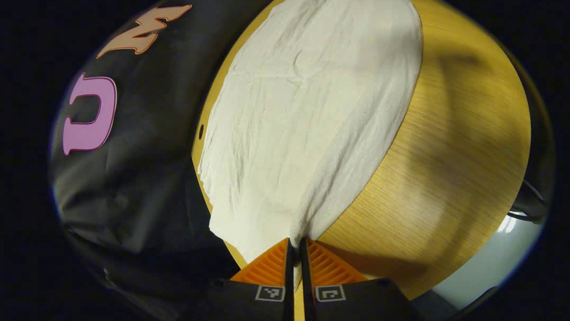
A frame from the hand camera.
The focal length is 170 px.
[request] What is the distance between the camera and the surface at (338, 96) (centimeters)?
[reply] 10.8 cm
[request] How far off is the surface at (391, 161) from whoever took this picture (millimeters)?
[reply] 81 mm
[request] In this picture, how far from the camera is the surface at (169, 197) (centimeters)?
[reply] 52.0 cm
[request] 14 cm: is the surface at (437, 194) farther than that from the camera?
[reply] nope
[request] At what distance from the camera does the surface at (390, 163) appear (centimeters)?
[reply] 8.2 cm
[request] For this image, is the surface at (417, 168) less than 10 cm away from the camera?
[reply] yep
